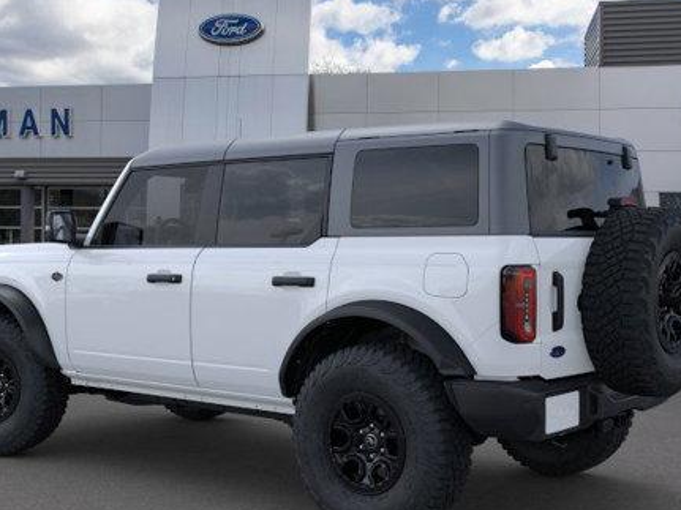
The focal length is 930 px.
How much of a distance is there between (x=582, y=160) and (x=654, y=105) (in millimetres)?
23059

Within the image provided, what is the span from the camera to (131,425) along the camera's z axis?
7.15 metres

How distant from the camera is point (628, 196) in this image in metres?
5.20

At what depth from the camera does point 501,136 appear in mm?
4354

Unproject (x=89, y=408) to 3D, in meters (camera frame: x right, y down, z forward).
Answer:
(-2.12, 1.29, 7.82)

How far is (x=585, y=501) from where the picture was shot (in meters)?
5.21

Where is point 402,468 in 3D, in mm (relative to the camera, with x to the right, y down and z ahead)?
(285, 989, 4339)

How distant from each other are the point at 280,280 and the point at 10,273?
7.56ft

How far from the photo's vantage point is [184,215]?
5407 mm

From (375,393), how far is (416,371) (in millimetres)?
219

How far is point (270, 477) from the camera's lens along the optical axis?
5.66 meters

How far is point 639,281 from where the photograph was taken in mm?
4261

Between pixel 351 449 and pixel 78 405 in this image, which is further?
pixel 78 405

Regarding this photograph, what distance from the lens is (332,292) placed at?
4.60 meters

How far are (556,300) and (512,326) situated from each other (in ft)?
1.02

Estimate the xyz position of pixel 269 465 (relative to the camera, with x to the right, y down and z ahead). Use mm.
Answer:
(-456, 1345, 5965)

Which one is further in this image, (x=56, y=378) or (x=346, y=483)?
(x=56, y=378)

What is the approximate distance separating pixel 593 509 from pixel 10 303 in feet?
12.3

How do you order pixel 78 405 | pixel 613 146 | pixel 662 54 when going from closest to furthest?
pixel 613 146 < pixel 78 405 < pixel 662 54

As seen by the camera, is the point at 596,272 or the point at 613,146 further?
the point at 613,146

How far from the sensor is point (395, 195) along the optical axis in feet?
15.2

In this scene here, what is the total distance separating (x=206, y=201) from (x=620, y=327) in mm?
2381

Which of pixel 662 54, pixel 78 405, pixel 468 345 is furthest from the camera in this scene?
pixel 662 54
